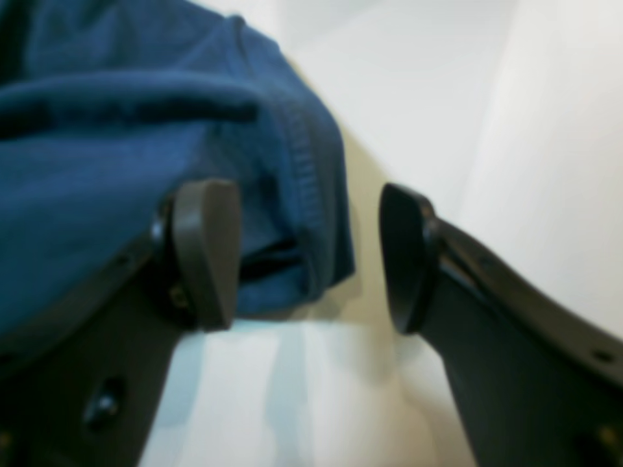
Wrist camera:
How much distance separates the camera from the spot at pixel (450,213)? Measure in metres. The spot at pixel (450,213) sits about 0.201 m away.
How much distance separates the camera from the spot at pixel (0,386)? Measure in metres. The spot at pixel (0,386) sits about 0.047 m away.
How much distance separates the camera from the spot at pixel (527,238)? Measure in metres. The spot at pixel (527,238) sits about 0.209 m away.
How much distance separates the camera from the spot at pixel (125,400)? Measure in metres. The spot at pixel (125,400) sits about 0.072 m away.
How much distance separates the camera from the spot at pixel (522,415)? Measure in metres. The spot at pixel (522,415) sits about 0.062 m away.
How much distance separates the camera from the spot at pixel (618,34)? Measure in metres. The spot at pixel (618,34) sits about 0.236 m away.
